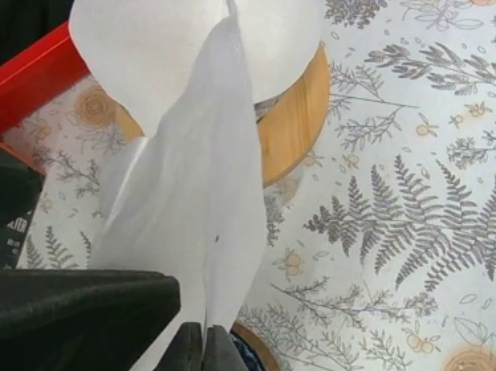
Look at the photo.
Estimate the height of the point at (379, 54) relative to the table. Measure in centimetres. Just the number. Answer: 0.0
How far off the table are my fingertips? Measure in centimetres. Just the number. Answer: 29.4
